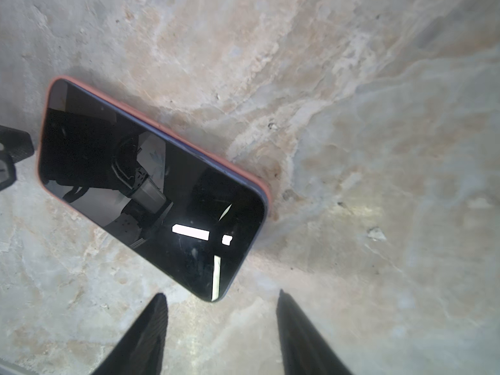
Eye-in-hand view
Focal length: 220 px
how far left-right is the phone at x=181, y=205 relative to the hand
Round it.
left by 2 centimeters
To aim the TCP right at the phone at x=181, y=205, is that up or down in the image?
up
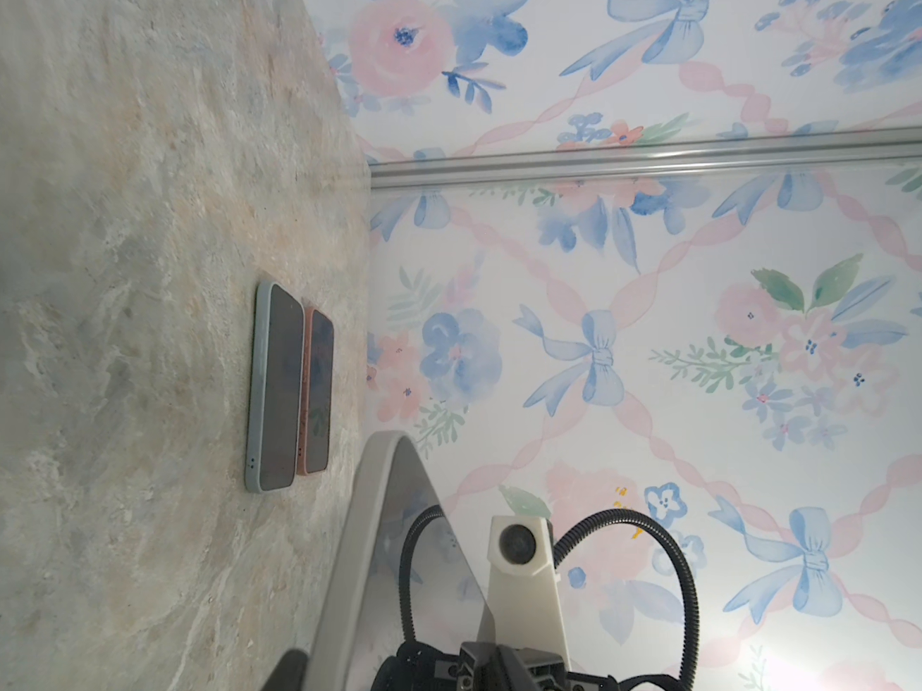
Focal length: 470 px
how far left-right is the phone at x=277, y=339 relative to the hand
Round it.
left by 9 centimeters
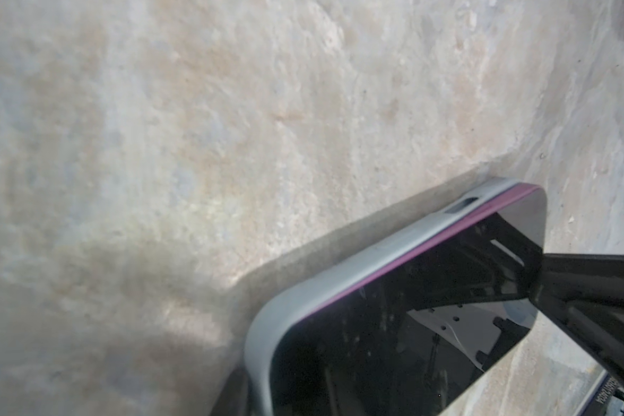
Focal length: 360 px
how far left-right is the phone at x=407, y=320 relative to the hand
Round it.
right by 4 centimeters
